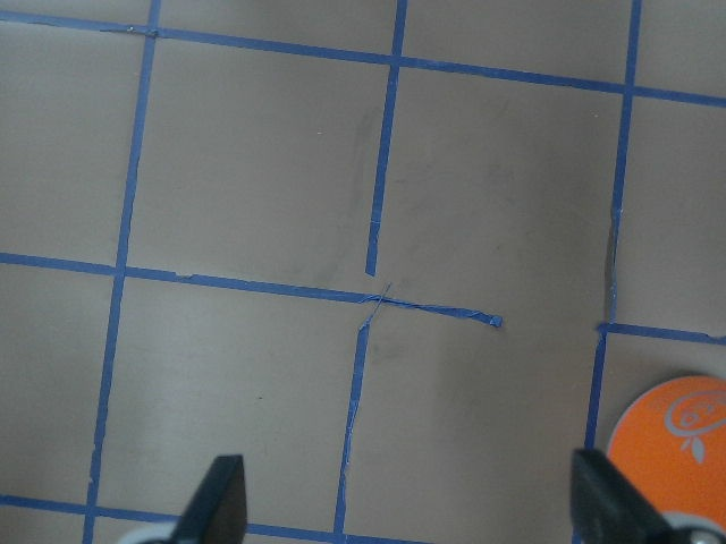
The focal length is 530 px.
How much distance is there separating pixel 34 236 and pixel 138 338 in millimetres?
144

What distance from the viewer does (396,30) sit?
1.718 ft

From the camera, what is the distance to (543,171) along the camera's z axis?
525mm

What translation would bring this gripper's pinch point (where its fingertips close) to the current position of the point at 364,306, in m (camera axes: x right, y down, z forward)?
(-0.012, -0.025, 0.362)

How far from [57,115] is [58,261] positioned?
0.14m

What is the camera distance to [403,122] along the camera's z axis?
1.716 ft

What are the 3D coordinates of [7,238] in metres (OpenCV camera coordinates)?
(-0.351, -0.035, 0.516)

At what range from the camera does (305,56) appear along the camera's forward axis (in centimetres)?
52.2

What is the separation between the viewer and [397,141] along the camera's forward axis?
52.3cm

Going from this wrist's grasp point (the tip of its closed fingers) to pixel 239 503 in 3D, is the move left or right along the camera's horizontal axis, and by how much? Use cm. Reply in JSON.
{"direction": "left", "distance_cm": 4.5}

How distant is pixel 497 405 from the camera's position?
524 millimetres

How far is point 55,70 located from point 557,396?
593 mm

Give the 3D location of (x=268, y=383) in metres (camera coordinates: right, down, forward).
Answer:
(-0.095, 0.108, 0.520)

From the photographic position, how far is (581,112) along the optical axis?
526mm

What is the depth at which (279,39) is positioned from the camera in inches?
20.53

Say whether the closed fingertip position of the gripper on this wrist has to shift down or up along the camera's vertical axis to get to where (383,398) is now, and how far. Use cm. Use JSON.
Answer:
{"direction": "down", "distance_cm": 6.6}

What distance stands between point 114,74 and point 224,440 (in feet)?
1.24

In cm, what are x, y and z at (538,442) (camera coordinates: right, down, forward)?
(17.3, 16.8, 52.5)

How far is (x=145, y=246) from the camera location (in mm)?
519

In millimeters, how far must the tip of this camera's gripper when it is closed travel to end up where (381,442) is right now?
378

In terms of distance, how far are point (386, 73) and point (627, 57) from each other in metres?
0.24

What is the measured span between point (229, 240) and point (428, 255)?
19.7 centimetres
